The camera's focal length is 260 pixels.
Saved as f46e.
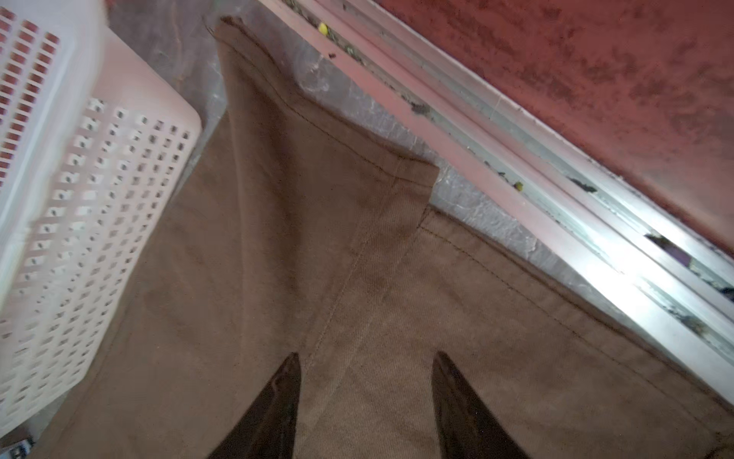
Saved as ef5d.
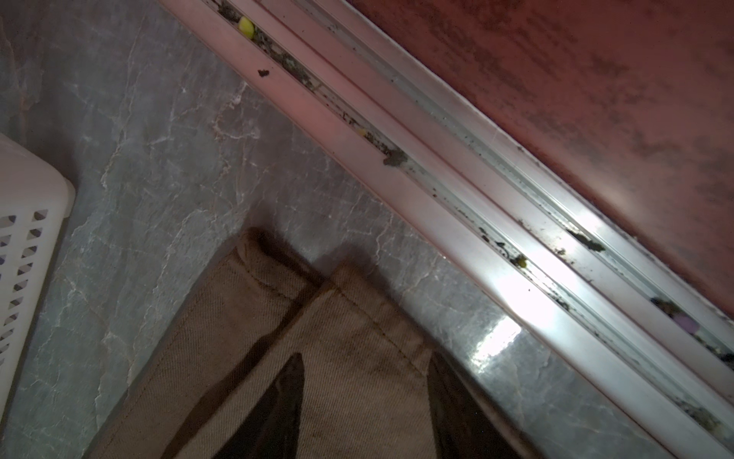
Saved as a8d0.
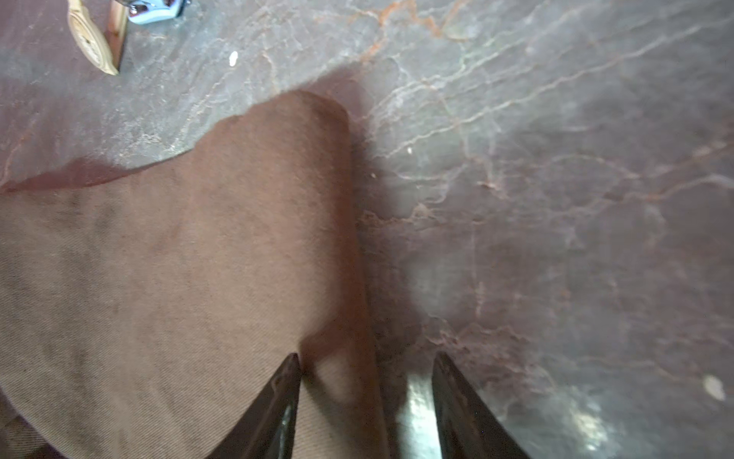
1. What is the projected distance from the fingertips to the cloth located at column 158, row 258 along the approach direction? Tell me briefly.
Around 2.6 in to go.
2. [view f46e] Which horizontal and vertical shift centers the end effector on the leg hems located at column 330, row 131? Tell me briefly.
It needs 0.9 in to the left and 2.2 in up.
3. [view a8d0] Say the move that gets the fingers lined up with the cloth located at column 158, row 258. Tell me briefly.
Adjust 4.6 in to the left and 0.1 in up.
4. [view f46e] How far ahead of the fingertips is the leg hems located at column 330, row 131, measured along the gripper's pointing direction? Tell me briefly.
Roughly 5.9 in.
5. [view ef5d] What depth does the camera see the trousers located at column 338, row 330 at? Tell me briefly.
I'd estimate 5.3 in.
